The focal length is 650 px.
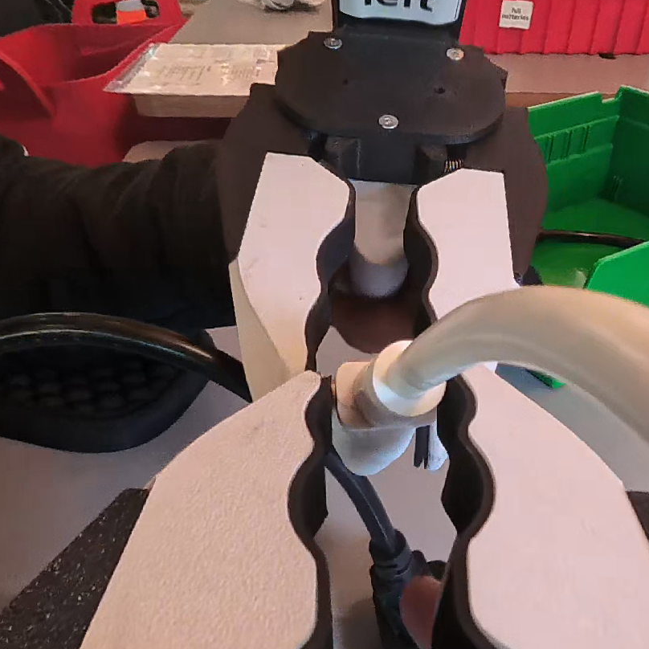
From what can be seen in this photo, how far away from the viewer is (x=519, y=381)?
41.8 centimetres

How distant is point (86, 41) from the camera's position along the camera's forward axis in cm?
118.0

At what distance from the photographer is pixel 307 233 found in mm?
181

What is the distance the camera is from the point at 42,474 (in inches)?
14.79

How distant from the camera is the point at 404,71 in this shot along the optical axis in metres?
0.215

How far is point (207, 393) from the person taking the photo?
0.428 meters
